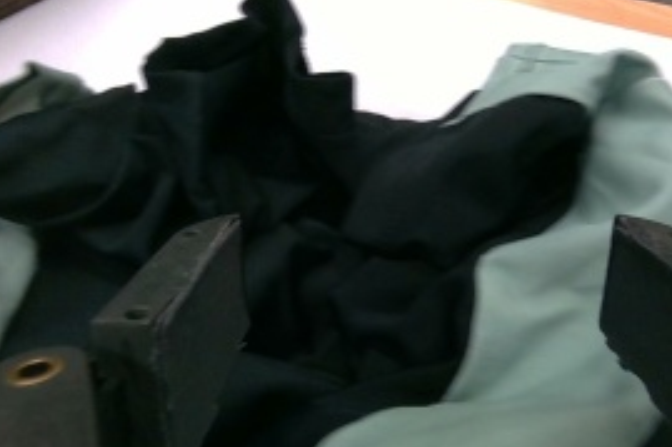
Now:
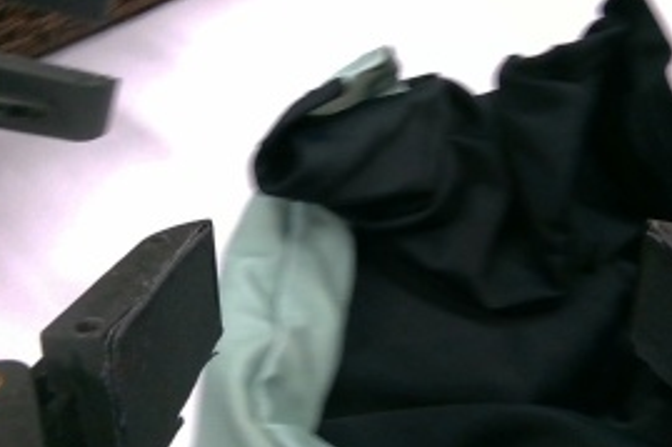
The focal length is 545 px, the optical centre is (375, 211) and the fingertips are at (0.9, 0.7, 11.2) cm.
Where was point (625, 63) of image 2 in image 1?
[277, 49]
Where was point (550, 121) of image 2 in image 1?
[180, 105]
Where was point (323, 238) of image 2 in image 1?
out of view
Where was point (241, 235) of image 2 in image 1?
out of view
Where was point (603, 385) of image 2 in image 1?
[284, 328]
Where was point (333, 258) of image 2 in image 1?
[4, 258]
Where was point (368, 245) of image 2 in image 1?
[60, 244]
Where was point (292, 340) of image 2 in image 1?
out of view
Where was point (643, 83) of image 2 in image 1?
[289, 64]
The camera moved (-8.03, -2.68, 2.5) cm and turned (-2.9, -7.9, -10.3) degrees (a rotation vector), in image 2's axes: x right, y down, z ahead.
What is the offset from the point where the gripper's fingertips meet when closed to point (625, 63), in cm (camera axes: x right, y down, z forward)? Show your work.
Match in image 1: (277, 49)
Lens distortion: small
Corrected for the turn = (277, 49) rotated by (2.9, 7.9, 10.3) degrees = (385, 12)
Disparity in x = 385 - 625 = -240 px
Pixels from centre = 385 - 375 = 10 px
Depth = (focal length * move right - pixels from centre * move ahead) / disparity = (545 * (-8.03) - 10 * 2.5) / (-240) = (-4376.35 - 25) / (-240) = -4401.35 / (-240) = 18.3 cm
Right of the camera = (x - centre x) * depth / focal length = (625 - 375) * 18.3 / 545 = 8.4 cm
Down from the camera = (y - centre y) * depth / focal length = (63 - 211) * 18.3 / 545 = -5.0 cm
Offset = (right, down, depth) - fingertips = (8.4, -5.0, 18.3) - (0.9, 0.7, 11.2) = (7.5, -5.7, 7.1) cm
Between the fingers? no
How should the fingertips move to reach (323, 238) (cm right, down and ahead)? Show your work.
Match in image 1: out of view, so can't triangulate
Depth by eye: about 16.4 cm
Right of the camera = (x - centre x) * depth / focal length = (323 - 375) * 16.4 / 545 = -1.6 cm
Down from the camera = (y - centre y) * depth / focal length = (238 - 211) * 16.4 / 545 = 0.8 cm
Offset = (right, down, depth) - fingertips = (-1.6, 0.8, 16.4) - (0.9, 0.7, 11.2) = (-2.5, 0.1, 5.2) cm
Between the fingers? no
